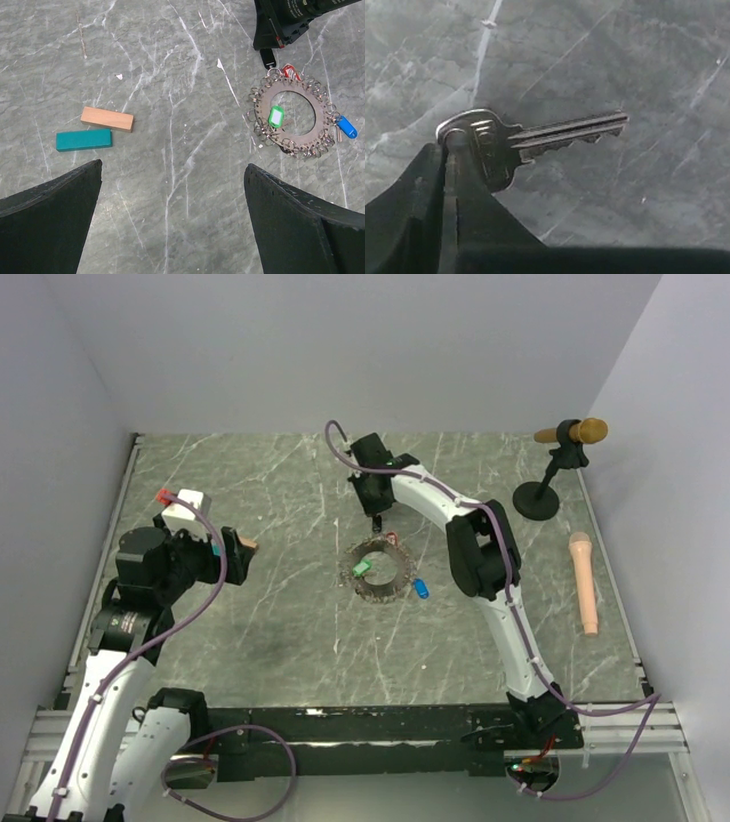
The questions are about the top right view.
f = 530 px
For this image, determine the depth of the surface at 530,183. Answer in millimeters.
roughly 162 mm
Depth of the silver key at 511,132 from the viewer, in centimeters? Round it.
roughly 15 cm
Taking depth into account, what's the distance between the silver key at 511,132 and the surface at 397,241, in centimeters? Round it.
roughly 8 cm
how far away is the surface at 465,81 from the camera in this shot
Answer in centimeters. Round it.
roughly 14 cm
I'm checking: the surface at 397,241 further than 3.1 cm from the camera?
yes
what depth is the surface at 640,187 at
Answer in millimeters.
roughly 169 mm
